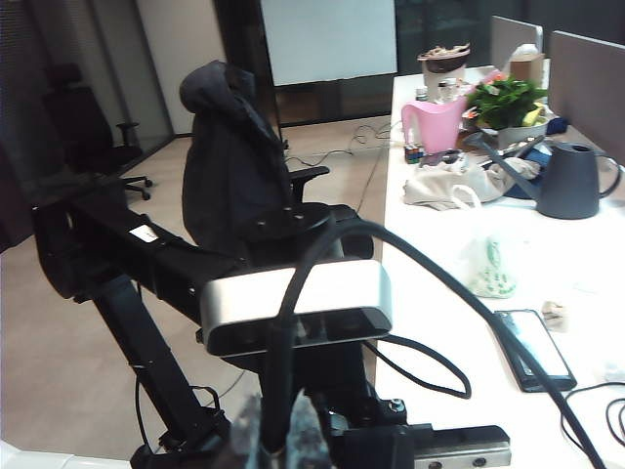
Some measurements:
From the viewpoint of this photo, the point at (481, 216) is 90.0 centimetres away.
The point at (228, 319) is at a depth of 17.7 centimetres.
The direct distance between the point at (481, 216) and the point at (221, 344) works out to 81.1 centimetres.
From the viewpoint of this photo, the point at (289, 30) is 361.8 centimetres away.
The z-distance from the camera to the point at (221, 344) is 18.3 centimetres.
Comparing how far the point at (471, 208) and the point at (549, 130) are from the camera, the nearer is the point at (471, 208).
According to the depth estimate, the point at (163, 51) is 507.6 centimetres from the camera.
